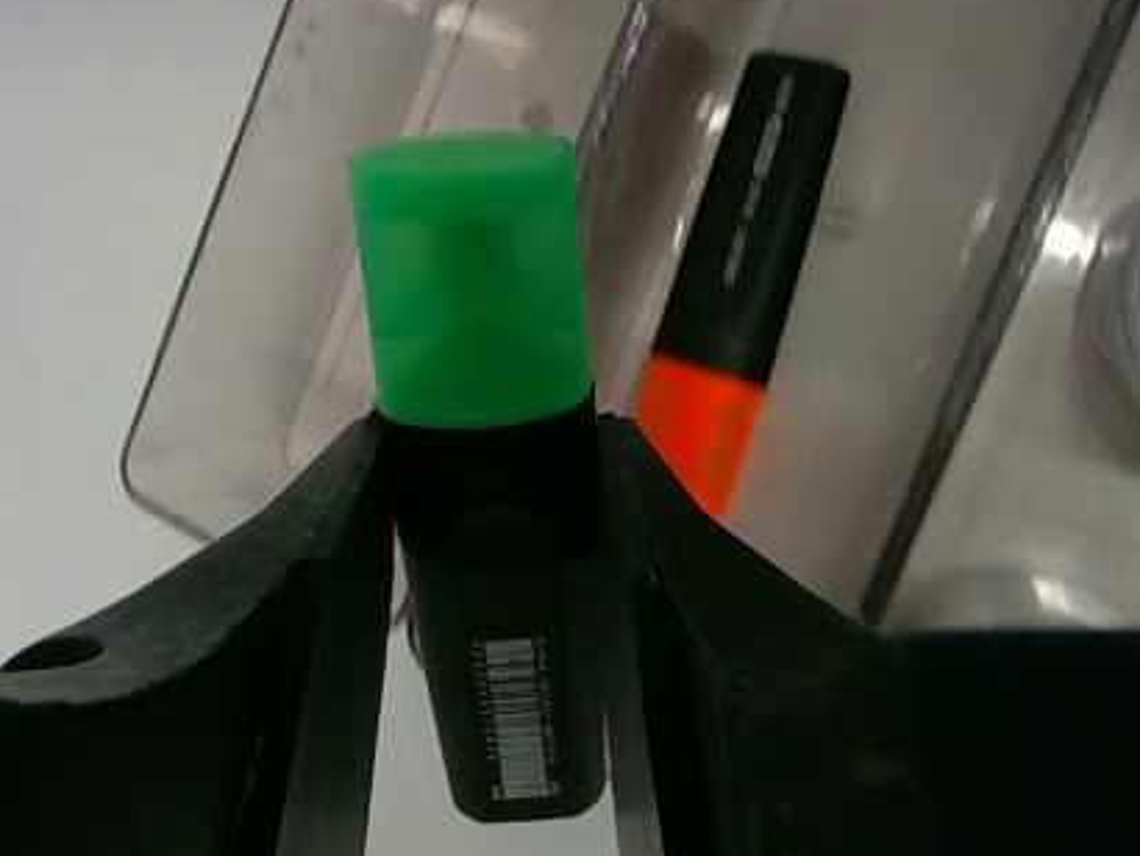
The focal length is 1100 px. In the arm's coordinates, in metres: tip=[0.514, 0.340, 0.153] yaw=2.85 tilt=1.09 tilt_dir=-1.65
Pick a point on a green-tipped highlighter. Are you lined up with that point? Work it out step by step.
Green-tipped highlighter: pixel (465, 215)
Where the gripper would land if lowered straight down: (498, 441)
Gap right in the picture ≈ 0.011 m (measured in the arm's xy plane; from this camera angle, the point appears left of the landing spot)
Gap up in the picture ≈ 0.023 m
Picture right, in the arm's axes = (cos(yaw), sin(yaw)) = (cos(2.85), sin(2.85)) = (-0.958, 0.287)
Picture up, in the arm's axes = (-sin(yaw), cos(yaw)) = (-0.287, -0.958)
Move = gap right * picture right + gap up * picture up = 0.011 * (-0.958, 0.287) + 0.023 * (-0.287, -0.958) = (-0.017, -0.019) m
Goal = tip + move = (0.514, 0.340) + (-0.017, -0.019) = (0.497, 0.321) m
Distance to move = sqrt((-0.017)^2 + (-0.019)^2) = 0.025 m
Lined up (within 0.02 m)? 0.025 >= 0.02, so no
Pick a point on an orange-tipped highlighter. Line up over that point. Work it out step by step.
Orange-tipped highlighter: pixel (727, 312)
Where the gripper would land if lowered straight down: (498, 441)
Gap right in the picture ≈ 0.010 m
Gap up in the picture ≈ 0.031 m
Picture right, in the arm's axes = (cos(yaw), sin(yaw)) = (cos(2.85), sin(2.85)) = (-0.958, 0.287)
Picture up, in the arm's axes = (-sin(yaw), cos(yaw)) = (-0.287, -0.958)
Move = gap right * picture right + gap up * picture up = 0.010 * (-0.958, 0.287) + 0.031 * (-0.287, -0.958) = (-0.018, -0.027) m
Goal = tip + move = (0.514, 0.340) + (-0.018, -0.027) = (0.496, 0.313) m
Distance to move = sqrt((-0.018)^2 + (-0.027)^2) = 0.032 m
Lined up before the move (within 0.02 m)? 0.032 >= 0.02, so no
